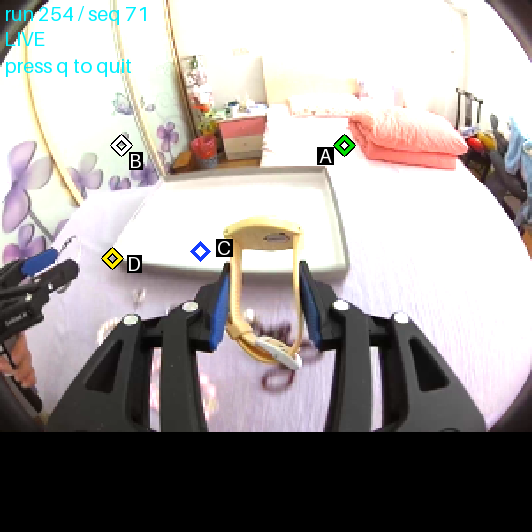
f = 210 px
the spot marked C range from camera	27.6 cm
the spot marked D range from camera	24.0 cm
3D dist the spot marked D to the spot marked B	128.0 cm
